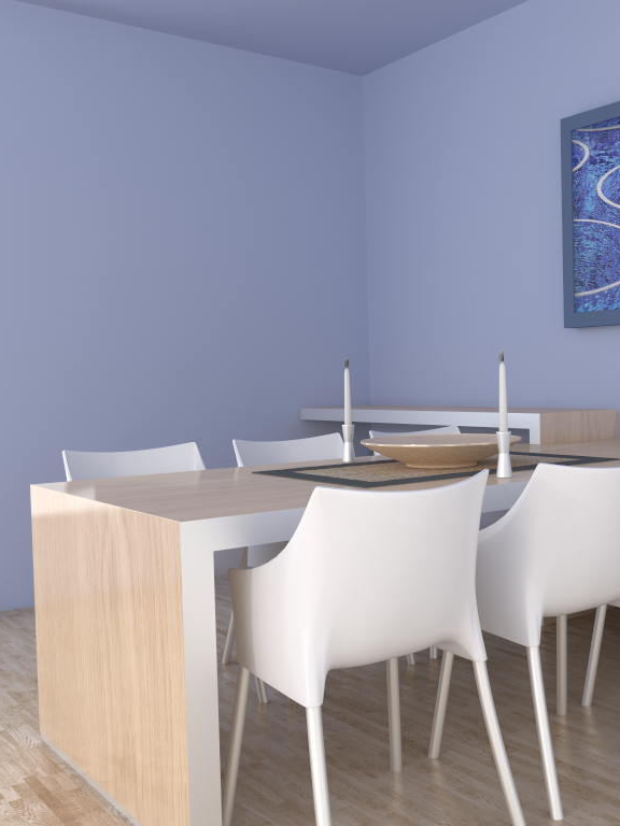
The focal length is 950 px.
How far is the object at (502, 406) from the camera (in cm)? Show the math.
Edges: (502, 352), (502, 478)
True size ≈ 34.0 cm
Size in the image = 478 - 352 = 126 px
Distance = focal length × true size / size in the image = 950 × 34.0 / 126 = 256.3 cm
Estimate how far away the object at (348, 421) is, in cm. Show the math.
Edges: (348, 360), (348, 462)
True size ≈ 33.9 cm
Size in the image = 462 - 360 = 102 px
Distance = focal length × true size / size in the image = 950 × 33.9 / 102 = 315.7 cm
